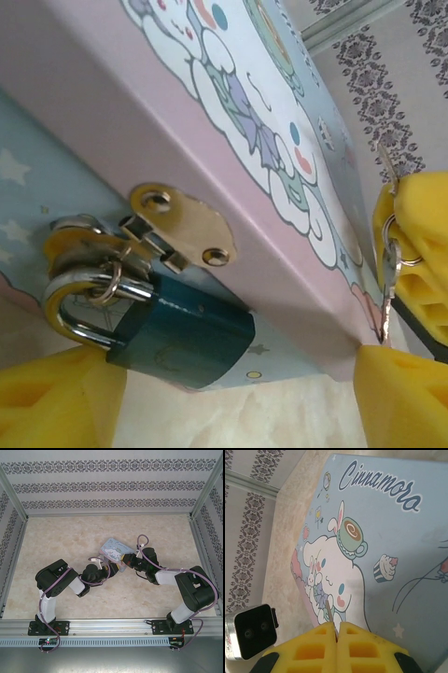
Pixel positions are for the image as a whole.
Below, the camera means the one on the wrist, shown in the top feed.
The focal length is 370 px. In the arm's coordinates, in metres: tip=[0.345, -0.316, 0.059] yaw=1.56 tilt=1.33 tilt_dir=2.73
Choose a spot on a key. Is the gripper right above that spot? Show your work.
Key: pixel (391, 271)
Where the gripper would land: (239, 360)
Gap right in the picture: about 0.023 m
Gap up in the picture: about 0.026 m
Picture right, in the arm's axes = (cos(yaw), sin(yaw)) = (cos(1.56), sin(1.56)) = (0.011, 1.000)
Picture up, in the arm's axes = (-sin(yaw), cos(yaw)) = (-1.000, 0.011)
Move = gap right * picture right + gap up * picture up = 0.023 * (0.011, 1.000) + 0.026 * (-1.000, 0.011) = (-0.026, 0.023) m
Target = tip + move = (0.345, -0.316) + (-0.026, 0.023) = (0.319, -0.293) m
Distance to move = sqrt((-0.026)^2 + 0.023^2) = 0.035 m
Lined up (within 0.02 m)? 0.035 >= 0.02, so no
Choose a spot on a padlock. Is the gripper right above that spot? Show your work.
Padlock: pixel (182, 327)
Where the gripper would land: (239, 360)
Gap right in the picture: about -0.027 m
Gap up in the picture: about 0.000 m
Picture right, in the arm's axes = (cos(yaw), sin(yaw)) = (cos(1.56), sin(1.56)) = (0.011, 1.000)
Picture up, in the arm's axes = (-sin(yaw), cos(yaw)) = (-1.000, 0.011)
Move = gap right * picture right + gap up * picture up = -0.027 * (0.011, 1.000) + 0.000 * (-1.000, 0.011) = (0.000, -0.027) m
Target = tip + move = (0.345, -0.316) + (0.000, -0.027) = (0.345, -0.343) m
Distance to move = sqrt(0.000^2 + (-0.027)^2) = 0.027 m
Lined up (within 0.02 m)? 0.027 >= 0.02, so no
